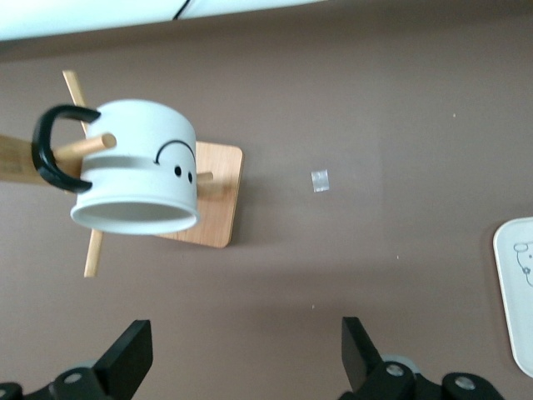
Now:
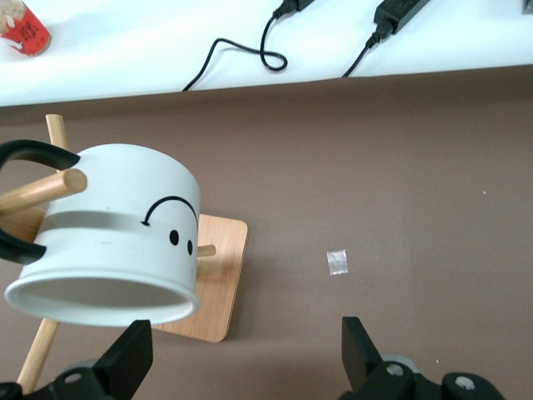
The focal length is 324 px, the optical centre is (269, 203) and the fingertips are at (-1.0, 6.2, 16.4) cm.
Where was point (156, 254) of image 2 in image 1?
[166, 184]
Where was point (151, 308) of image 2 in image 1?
[167, 221]
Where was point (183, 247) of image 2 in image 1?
[185, 177]
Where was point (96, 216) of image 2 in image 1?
[121, 159]
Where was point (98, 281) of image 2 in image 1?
[129, 204]
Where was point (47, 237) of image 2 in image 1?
[90, 175]
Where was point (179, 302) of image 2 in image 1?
[186, 217]
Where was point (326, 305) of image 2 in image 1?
[310, 216]
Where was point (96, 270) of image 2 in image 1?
[126, 197]
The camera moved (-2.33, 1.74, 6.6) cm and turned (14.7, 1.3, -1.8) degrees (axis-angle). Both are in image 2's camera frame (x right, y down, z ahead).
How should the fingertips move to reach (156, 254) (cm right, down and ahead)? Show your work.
Same point in image 1: (166, 184)
Lens distortion: small, but there's too little parallax to triangulate reliably
Estimated depth ≈ 16.3 cm
Right of the camera = (x - centre x) · depth / focal length = (156 - 269) · 16.3 / 324 = -5.7 cm
Down from the camera = (y - centre y) · depth / focal length = (254 - 203) · 16.3 / 324 = 2.6 cm
Offset = (right, down, depth) - fingertips = (-5.7, 2.6, 16.3) - (-1.0, 6.2, 16.4) = (-4.7, -3.6, -0.1) cm
Between the fingers? no
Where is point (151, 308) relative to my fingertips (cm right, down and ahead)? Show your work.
Same point in image 1: (167, 221)
Lens distortion: small
Corrected for the turn = (167, 221) rotated by (-14.7, -1.3, 1.8) degrees = (152, 304)
Parallax in y = 304 - 308 = -4 px, too small to triangulate
Estimated depth ≈ 22.0 cm
Right of the camera = (x - centre x) · depth / focal length = (151 - 269) · 22.0 / 324 = -8.0 cm
Down from the camera = (y - centre y) · depth / focal length = (308 - 203) · 22.0 / 324 = 7.1 cm
Offset = (right, down, depth) - fingertips = (-8.0, 7.1, 22.0) - (-1.0, 6.2, 16.4) = (-7.0, 0.9, 5.6) cm
Between the fingers? no
